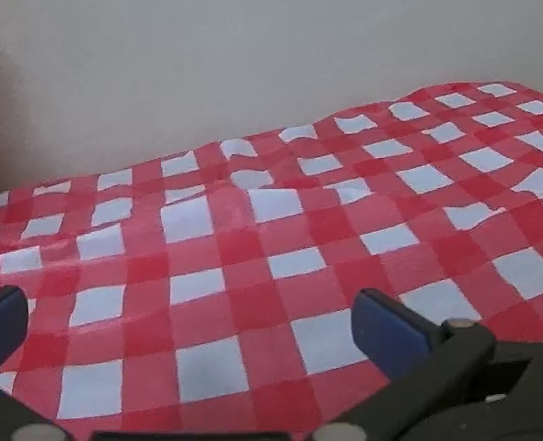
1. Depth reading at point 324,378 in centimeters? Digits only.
21.3
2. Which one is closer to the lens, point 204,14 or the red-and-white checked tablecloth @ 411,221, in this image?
red-and-white checked tablecloth @ 411,221
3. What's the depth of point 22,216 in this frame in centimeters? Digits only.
37.9
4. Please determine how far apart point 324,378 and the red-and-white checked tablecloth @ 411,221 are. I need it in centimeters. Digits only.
12.9
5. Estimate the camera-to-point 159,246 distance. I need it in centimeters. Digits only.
31.0
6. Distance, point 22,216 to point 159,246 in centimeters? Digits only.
14.9
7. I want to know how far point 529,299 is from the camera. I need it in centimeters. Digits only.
22.9
